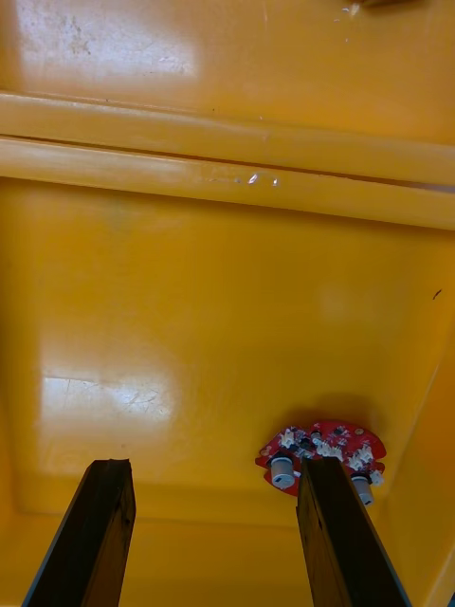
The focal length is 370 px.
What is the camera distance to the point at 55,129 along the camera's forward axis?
140 mm

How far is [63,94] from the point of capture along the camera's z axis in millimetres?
193

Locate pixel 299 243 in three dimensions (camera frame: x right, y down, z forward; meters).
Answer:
(0.048, -0.031, 0.224)

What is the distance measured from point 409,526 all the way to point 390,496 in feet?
0.084

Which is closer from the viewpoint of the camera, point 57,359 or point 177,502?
point 57,359

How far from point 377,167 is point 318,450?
7.82 inches

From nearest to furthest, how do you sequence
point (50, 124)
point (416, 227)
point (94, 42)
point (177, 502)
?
point (50, 124), point (94, 42), point (416, 227), point (177, 502)

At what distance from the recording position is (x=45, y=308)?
236 millimetres

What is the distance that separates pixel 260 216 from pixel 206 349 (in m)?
0.094

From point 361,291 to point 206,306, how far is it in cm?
9.9

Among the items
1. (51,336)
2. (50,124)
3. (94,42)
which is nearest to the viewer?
(50,124)

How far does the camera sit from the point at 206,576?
0.927 ft

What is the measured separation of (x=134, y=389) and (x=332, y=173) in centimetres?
19.0

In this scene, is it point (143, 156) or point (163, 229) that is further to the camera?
point (163, 229)

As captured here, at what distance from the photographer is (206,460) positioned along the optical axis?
28.4 centimetres

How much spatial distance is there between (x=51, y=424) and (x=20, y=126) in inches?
8.27

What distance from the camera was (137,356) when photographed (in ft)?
0.819

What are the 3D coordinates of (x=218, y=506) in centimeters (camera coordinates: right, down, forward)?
(0.0, 17.3, 30.2)

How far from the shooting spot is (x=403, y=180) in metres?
0.150

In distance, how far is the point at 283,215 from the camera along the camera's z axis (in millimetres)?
218

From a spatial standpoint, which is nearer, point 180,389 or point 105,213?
point 105,213

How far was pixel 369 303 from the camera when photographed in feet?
0.786

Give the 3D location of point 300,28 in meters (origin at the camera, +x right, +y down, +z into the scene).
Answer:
(0.041, -0.133, 0.185)
